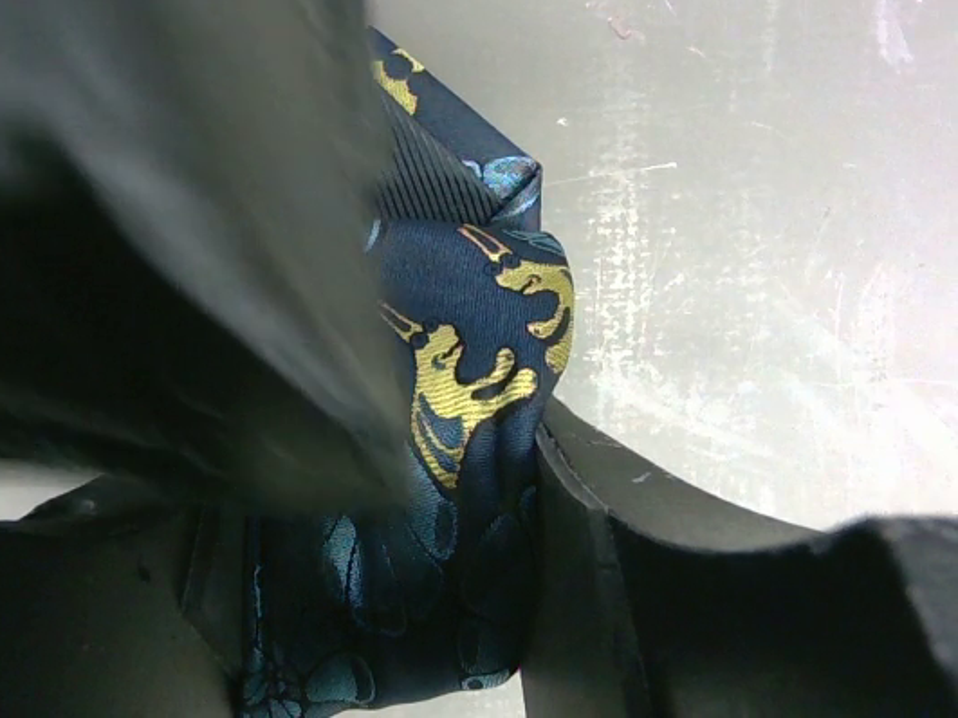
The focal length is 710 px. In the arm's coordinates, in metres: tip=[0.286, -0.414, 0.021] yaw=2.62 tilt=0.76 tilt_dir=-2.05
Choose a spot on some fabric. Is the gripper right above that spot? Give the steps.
Fabric: at (479, 284)
Going straight down, the gripper lands at: (395, 370)
Offset right in the picture ~ 0.015 m
Offset up in the picture ~ 0.024 m
Picture right, in the arm's axes = (cos(yaw), sin(yaw)) = (cos(2.62), sin(2.62)) = (-0.867, 0.498)
Picture up, in the arm's axes = (-sin(yaw), cos(yaw)) = (-0.498, -0.867)
Move = offset right * picture right + offset up * picture up = 0.015 * (-0.867, 0.498) + 0.024 * (-0.498, -0.867) = (-0.025, -0.013) m
Goal = tip + move = (0.286, -0.414) + (-0.025, -0.013) = (0.261, -0.427) m
Distance to move = sqrt((-0.025)**2 + (-0.013)**2) = 0.028 m
Lined up (within 0.02 m)? 0.028 >= 0.02, so no
